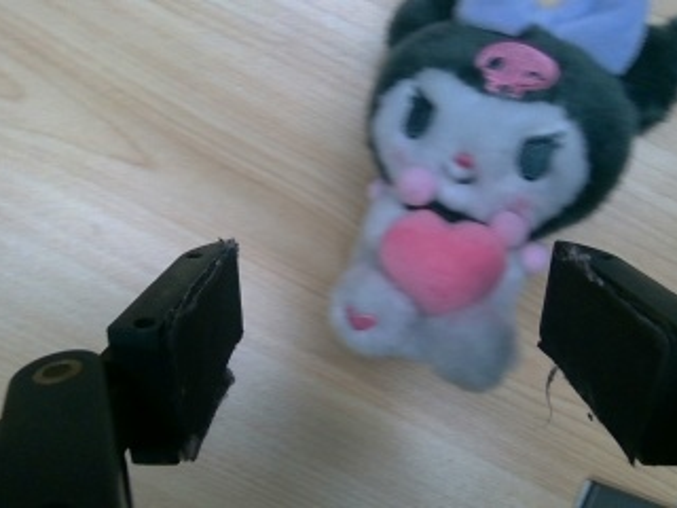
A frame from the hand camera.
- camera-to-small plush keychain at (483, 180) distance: 110 millimetres
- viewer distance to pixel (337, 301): 123 millimetres
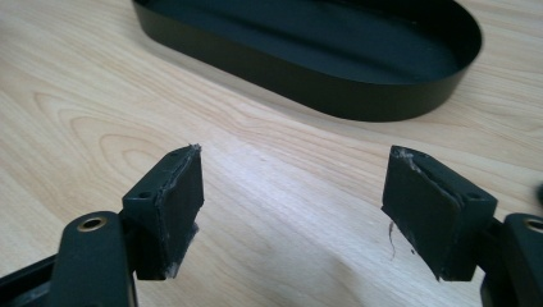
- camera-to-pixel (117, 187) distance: 148 millimetres
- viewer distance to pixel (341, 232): 132 millimetres
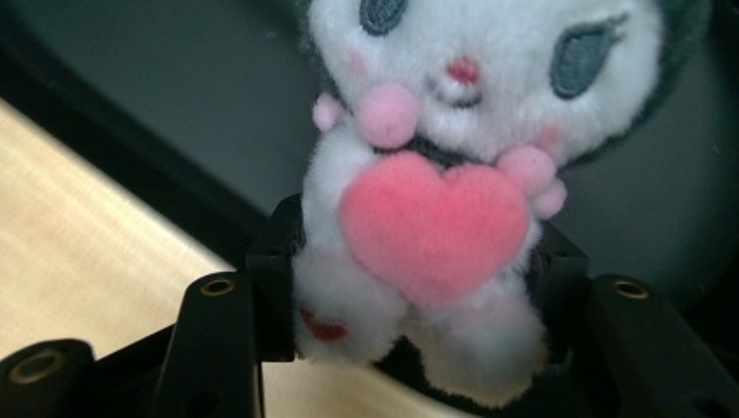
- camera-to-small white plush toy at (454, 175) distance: 67 millimetres
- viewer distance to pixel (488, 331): 71 millimetres
